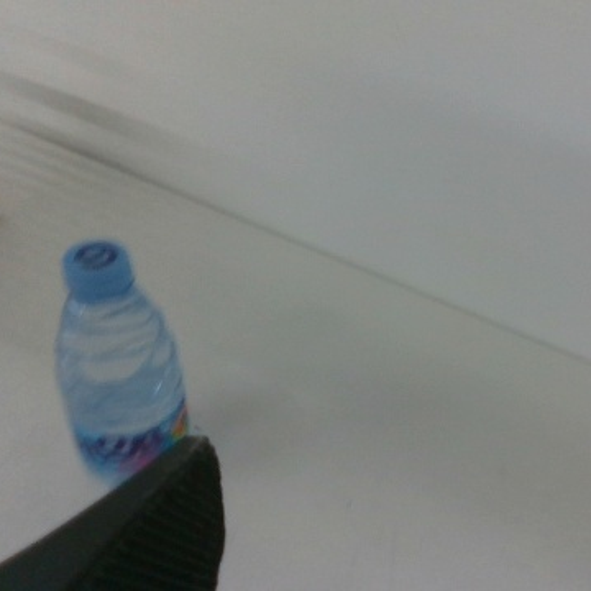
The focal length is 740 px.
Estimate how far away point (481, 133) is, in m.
0.523
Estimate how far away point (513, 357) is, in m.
0.604
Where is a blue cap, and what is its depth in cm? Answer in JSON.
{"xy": [97, 263], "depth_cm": 34.9}
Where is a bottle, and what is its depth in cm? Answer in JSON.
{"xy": [119, 371], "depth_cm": 37.6}
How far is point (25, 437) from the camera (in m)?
0.482
